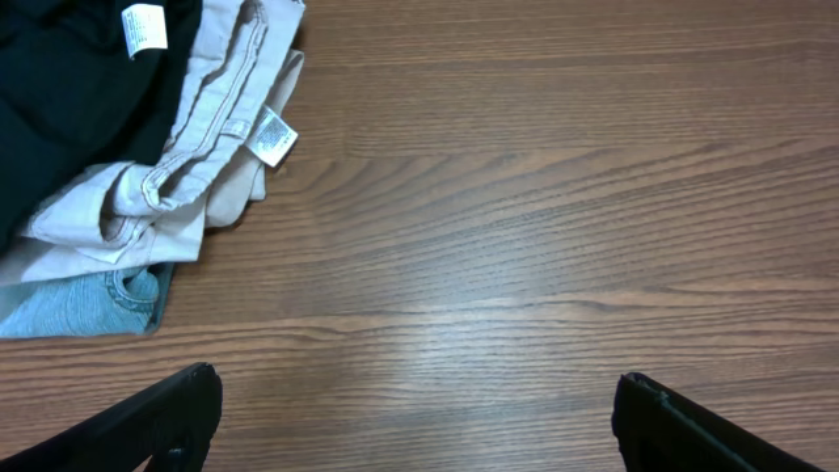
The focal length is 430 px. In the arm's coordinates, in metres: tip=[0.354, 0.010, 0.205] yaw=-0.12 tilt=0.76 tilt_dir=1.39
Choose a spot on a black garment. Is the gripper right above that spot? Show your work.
Black garment: pixel (88, 100)
Spot straight below the gripper: (400, 374)
Offset right in the image: about -0.183 m
Offset up in the image: about 0.147 m
Image right, in the arm's axes = (cos(yaw), sin(yaw)) = (cos(-0.12), sin(-0.12)) = (0.993, -0.120)
Image up, in the arm's axes = (-sin(yaw), cos(yaw)) = (0.120, 0.993)
Move = offset right * image right + offset up * image up = -0.183 * (0.993, -0.120) + 0.147 * (0.120, 0.993) = (-0.164, 0.168) m
Target = tip + move = (0.354, 0.010) + (-0.164, 0.168) = (0.190, 0.178) m
Length of the move = sqrt((-0.164)^2 + 0.168^2) = 0.235 m
Lined up (within 0.02 m)? 0.235 >= 0.02, so no
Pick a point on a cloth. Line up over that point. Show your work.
Cloth: pixel (106, 302)
Spot straight below the gripper: (400, 374)
Offset right in the image: about -0.182 m
Offset up in the image: about 0.039 m
Image right, in the arm's axes = (cos(yaw), sin(yaw)) = (cos(-0.12), sin(-0.12)) = (0.993, -0.120)
Image up, in the arm's axes = (-sin(yaw), cos(yaw)) = (0.120, 0.993)
Move = offset right * image right + offset up * image up = -0.182 * (0.993, -0.120) + 0.039 * (0.120, 0.993) = (-0.176, 0.061) m
Target = tip + move = (0.354, 0.010) + (-0.176, 0.061) = (0.178, 0.071) m
Length of the move = sqrt((-0.176)^2 + 0.061^2) = 0.186 m
Lined up already (within 0.02 m)? 0.186 >= 0.02, so no
